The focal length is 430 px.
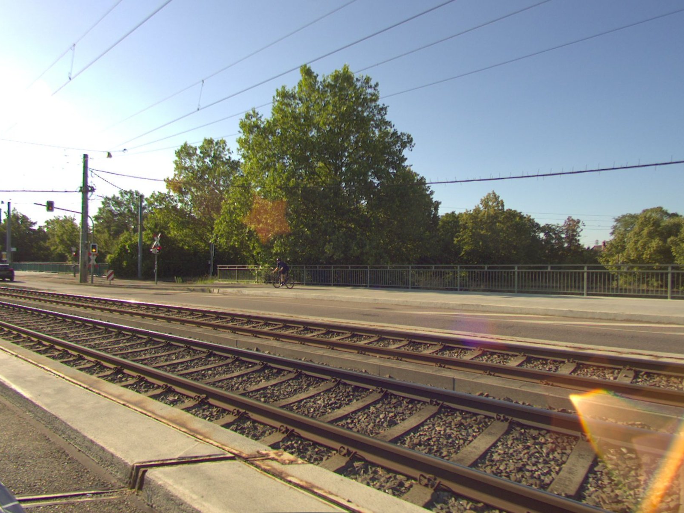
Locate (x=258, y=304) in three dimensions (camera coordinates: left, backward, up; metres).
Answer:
(3.88, -19.54, -2.14)

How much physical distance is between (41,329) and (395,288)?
17.9 m

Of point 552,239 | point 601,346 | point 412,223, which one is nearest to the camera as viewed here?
point 601,346

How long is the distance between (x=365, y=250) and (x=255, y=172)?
8.43 metres

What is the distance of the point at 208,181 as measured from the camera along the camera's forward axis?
4661 centimetres

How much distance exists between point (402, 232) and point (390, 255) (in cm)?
174

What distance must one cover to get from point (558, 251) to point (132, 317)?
83.3m

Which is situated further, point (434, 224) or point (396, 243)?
point (434, 224)

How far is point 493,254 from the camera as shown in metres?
45.0

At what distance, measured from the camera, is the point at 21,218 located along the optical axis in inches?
2987

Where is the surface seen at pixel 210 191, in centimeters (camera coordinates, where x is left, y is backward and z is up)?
(1345, -4262, 642)

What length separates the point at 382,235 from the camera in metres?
25.1

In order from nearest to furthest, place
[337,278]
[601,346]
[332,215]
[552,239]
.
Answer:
[601,346] → [332,215] → [337,278] → [552,239]

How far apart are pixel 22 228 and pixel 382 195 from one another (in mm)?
73761

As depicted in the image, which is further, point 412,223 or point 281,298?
point 412,223

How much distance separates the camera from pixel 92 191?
3468 cm

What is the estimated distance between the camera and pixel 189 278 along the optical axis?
142 ft

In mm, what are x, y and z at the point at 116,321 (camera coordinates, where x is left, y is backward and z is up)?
(5707, -10475, -1596)

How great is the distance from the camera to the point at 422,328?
11.1 metres

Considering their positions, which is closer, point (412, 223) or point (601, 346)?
point (601, 346)

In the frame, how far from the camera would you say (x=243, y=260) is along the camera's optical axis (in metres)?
45.6

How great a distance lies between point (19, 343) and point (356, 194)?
63.3ft

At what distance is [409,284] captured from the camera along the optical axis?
1080 inches
